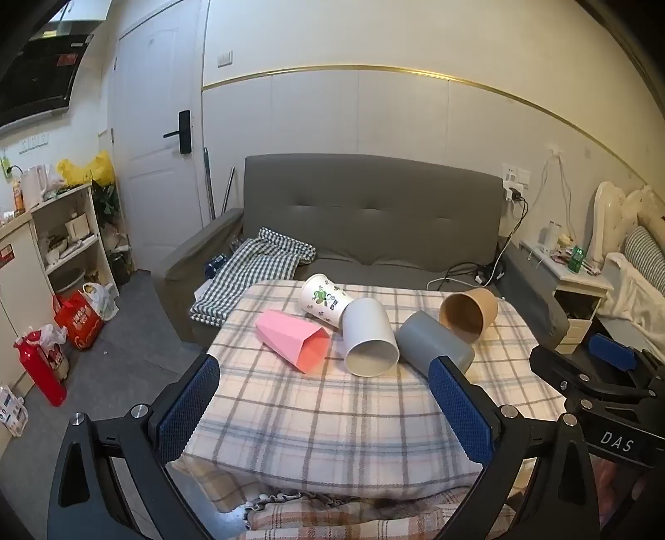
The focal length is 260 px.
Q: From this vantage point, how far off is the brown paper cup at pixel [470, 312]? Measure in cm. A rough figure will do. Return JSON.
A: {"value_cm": 41}
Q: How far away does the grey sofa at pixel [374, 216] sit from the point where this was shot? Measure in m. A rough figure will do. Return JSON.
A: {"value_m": 1.01}
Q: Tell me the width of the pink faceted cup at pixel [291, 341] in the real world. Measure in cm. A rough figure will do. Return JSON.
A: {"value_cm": 6}
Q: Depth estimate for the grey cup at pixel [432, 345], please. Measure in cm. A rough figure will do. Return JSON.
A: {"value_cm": 30}
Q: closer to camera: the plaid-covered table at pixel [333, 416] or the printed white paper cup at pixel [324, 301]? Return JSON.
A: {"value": "plaid-covered table"}
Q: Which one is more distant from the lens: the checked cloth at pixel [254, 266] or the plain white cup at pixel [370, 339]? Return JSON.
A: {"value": "checked cloth"}
